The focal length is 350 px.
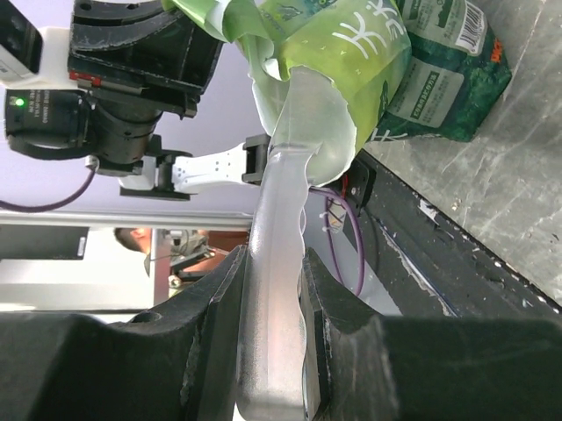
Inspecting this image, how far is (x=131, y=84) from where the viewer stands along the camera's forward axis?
265 mm

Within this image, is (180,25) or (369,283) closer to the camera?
(180,25)

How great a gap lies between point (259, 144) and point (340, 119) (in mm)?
298

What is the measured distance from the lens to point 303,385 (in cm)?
10.6

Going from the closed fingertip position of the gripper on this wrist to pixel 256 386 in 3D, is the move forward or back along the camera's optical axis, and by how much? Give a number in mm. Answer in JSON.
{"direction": "back", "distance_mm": 44}

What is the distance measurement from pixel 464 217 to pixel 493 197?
0.034 m

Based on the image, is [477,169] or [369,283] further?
[369,283]

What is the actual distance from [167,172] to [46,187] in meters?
0.316

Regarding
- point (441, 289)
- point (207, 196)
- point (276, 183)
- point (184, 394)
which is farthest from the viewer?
point (207, 196)

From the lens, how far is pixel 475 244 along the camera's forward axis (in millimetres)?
275

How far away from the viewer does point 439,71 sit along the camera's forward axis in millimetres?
252

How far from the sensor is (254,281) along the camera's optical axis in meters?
0.126

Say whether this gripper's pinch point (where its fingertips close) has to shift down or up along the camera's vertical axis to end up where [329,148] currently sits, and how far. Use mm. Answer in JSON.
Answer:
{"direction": "up", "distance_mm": 51}

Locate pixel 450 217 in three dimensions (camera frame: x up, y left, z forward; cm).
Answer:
(-0.8, -14.5, 30.6)

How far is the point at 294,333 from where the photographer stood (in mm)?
115

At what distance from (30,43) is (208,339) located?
286mm

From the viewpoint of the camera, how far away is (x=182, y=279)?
1.423 m

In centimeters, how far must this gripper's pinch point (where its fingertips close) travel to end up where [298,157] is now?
5.1

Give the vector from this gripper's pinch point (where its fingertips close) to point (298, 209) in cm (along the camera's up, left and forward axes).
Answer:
(1.8, -1.0, 0.1)

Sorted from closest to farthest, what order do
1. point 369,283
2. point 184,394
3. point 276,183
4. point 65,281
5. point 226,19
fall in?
point 184,394 < point 276,183 < point 226,19 < point 369,283 < point 65,281

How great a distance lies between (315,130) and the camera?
0.186 metres

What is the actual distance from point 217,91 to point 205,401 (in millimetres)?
733

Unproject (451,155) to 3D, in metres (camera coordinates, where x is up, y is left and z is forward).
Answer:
(0.047, -0.147, 0.308)

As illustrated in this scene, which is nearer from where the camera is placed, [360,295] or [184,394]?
[184,394]

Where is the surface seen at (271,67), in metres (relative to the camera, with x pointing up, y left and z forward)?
(0.086, 0.010, 0.209)

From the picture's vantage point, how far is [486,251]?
264 millimetres

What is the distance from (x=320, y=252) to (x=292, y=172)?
1.569 ft
